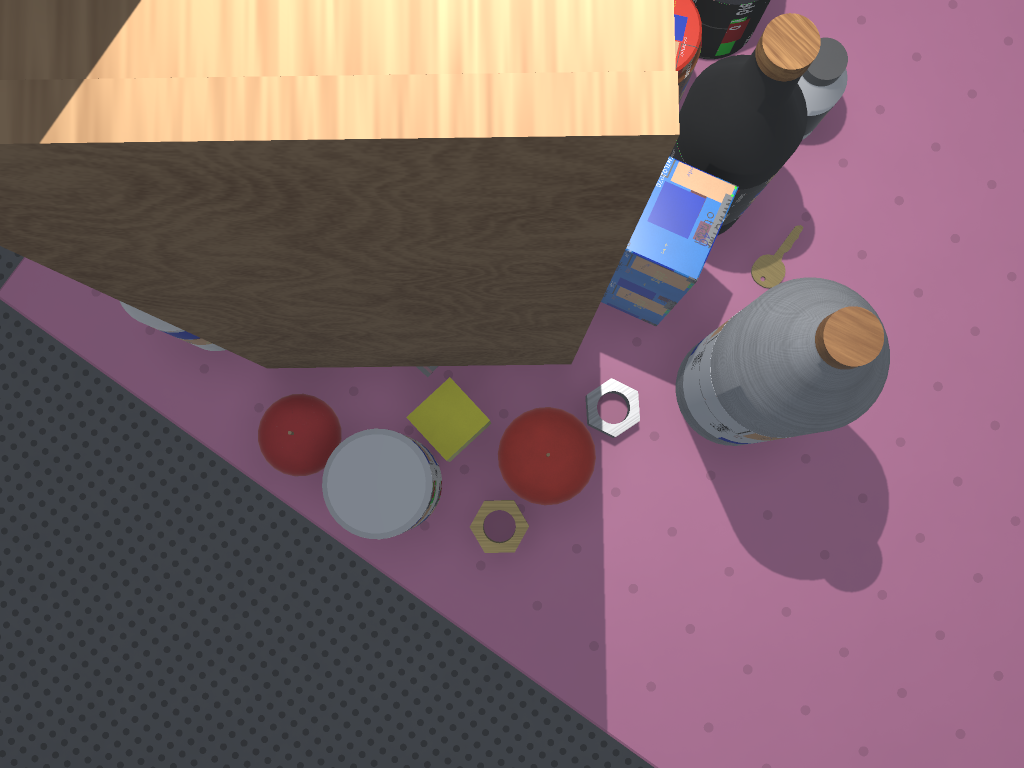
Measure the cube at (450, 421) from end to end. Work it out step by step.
Actual span ≈ 4.5 cm
Opposite edges: (428, 397), (470, 442)
Span in the image = sqrt((470 - 428)^2 + (442 - 397)^2) = 62 px
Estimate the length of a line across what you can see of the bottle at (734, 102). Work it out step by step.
Actual span ≈ 7.3 cm
Opposite edges: (700, 74), (793, 152)
Span in the image = sqrt((793 - 700)^2 + (152 - 74)^2) = 121 px
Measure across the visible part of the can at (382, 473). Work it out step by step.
Actual span ≈ 7.2 cm
Opposite edges: (382, 429), (382, 538)
Span in the image = 538 - 429 = 109 px
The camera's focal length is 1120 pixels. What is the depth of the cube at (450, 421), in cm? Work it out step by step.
Depth = focal length * actual span / span in the image = 1120 * 4.5 / 62 = 81.3 cm
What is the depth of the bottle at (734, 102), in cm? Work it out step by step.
Depth = focal length * actual span / span in the image = 1120 * 7.3 / 121 = 67.6 cm
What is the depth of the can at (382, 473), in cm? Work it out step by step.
Depth = focal length * actual span / span in the image = 1120 * 7.2 / 109 = 74.0 cm
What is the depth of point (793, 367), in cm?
59.3
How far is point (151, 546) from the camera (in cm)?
163.0
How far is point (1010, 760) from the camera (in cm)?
83.9
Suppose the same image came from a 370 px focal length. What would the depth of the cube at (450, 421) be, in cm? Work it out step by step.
Depth = focal length * actual span / span in the image = 370 * 4.5 / 62 = 26.9 cm
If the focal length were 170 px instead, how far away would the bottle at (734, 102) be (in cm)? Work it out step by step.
Depth = focal length * actual span / span in the image = 170 * 7.3 / 121 = 10.3 cm
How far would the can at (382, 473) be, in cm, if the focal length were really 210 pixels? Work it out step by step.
Depth = focal length * actual span / span in the image = 210 * 7.2 / 109 = 13.9 cm
